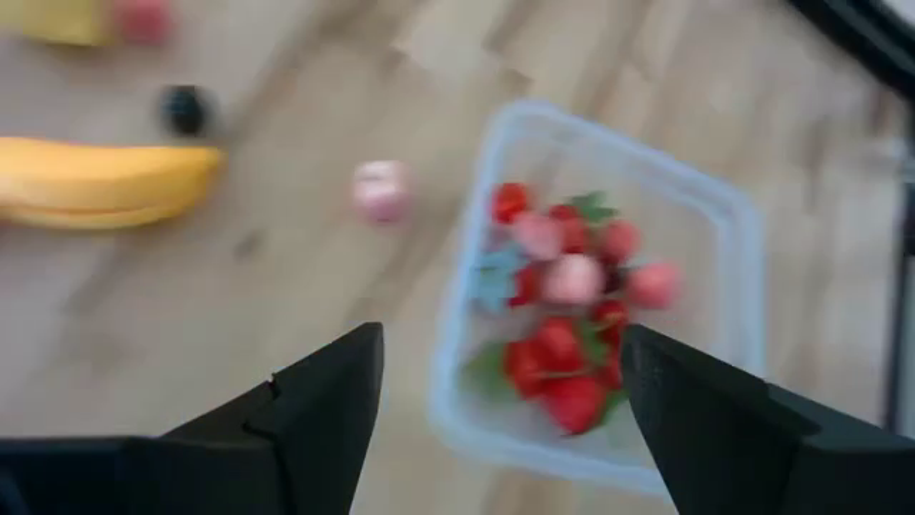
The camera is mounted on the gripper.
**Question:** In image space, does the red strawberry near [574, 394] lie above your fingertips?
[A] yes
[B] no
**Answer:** B

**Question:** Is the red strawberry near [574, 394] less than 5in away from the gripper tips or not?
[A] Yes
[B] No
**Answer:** B

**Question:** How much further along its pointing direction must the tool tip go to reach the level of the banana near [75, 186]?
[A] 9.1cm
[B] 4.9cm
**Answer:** A

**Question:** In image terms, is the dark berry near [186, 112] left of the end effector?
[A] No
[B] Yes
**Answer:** B

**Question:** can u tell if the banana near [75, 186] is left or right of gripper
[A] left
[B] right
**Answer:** A

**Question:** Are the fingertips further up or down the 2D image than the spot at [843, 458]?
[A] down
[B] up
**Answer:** B

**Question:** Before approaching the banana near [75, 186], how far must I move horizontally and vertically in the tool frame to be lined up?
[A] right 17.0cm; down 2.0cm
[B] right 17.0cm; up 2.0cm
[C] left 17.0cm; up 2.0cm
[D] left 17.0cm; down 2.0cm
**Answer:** C

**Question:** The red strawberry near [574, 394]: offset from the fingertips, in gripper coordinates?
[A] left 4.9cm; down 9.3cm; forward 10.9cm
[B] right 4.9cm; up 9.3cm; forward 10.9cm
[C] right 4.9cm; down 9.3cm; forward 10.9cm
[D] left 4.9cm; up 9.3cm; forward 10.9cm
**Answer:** C

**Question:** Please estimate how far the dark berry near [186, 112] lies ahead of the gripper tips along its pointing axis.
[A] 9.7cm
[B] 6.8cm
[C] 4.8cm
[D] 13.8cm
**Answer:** D

